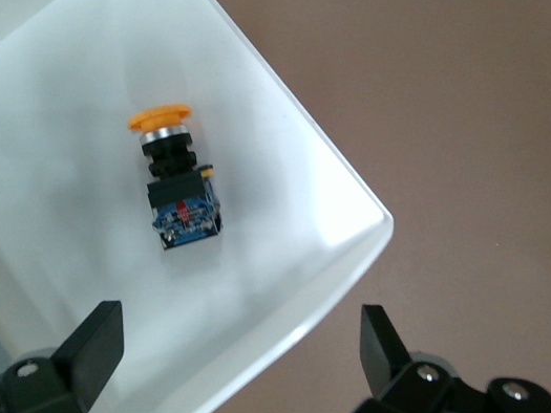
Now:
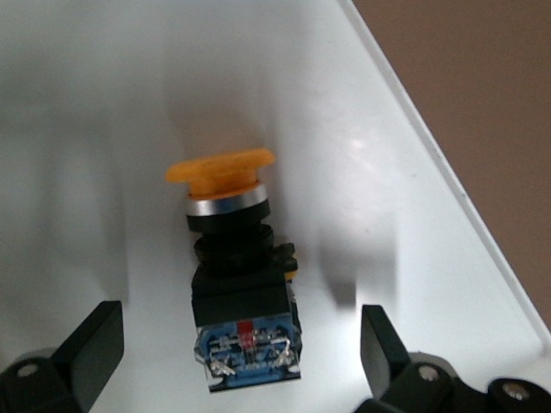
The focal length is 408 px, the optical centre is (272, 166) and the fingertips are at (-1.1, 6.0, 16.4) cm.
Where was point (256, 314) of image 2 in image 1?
[186, 197]
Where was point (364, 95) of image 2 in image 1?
[248, 73]
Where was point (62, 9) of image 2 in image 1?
[63, 43]
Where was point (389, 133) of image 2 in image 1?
[266, 94]
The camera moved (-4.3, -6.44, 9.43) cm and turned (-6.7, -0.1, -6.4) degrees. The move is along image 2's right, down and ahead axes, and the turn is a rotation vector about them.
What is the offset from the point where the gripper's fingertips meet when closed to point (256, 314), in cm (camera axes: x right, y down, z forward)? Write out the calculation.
Match in image 1: (186, 197)
Lens distortion: small
Corrected for the turn = (186, 197) rotated by (6.7, 0.1, 6.4) degrees = (187, 140)
Shift in y = 140 - 314 = -174 px
Pixels from centre = 140 - 166 = -26 px
Depth = (focal length × move down - pixels from centre × move ahead) / shift = (408 × (-6.44) - (-26) × 9.43) / (-174) = (-2627.52 - (-245.18)) / (-174) = -2382.34 / (-174) = 13.7 cm
Right of the camera = (x - centre x) × depth / focal length = (256 - 272) × 13.7 / 408 = -0.5 cm
Down from the camera = (y - centre y) × depth / focal length = (314 - 166) × 13.7 / 408 = 5.0 cm
From the fingertips = (right, down, depth) - fingertips = (-0.5, 5.0, 13.7) - (-1.1, 6.0, 16.4) = (0.6, -1.0, -2.7) cm
Between the fingers? maybe
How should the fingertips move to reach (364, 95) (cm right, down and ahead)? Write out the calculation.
Match in image 1: (248, 73)
Lens distortion: small
Corrected for the turn = (248, 73) rotated by (6.7, 0.1, 6.4) degrees = (261, 19)
Shift in x = 261 - 364 = -103 px
Pixels from centre = 261 - 272 = -11 px
Depth = (focal length × move right - pixels from centre × move ahead) / shift = (408 × (-4.3) - (-11) × 9.43) / (-103) = (-1754.4 - (-103.73)) / (-103) = -1650.67 / (-103) = 16.0 cm
Right of the camera = (x - centre x) × depth / focal length = (364 - 272) × 16.0 / 408 = 3.6 cm
Down from the camera = (y - centre y) × depth / focal length = (95 - 166) × 16.0 / 408 = -2.8 cm
From the fingertips = (right, down, depth) - fingertips = (3.6, -2.8, 16.0) - (-1.1, 6.0, 16.4) = (4.7, -8.8, -0.4) cm
Between the fingers? no
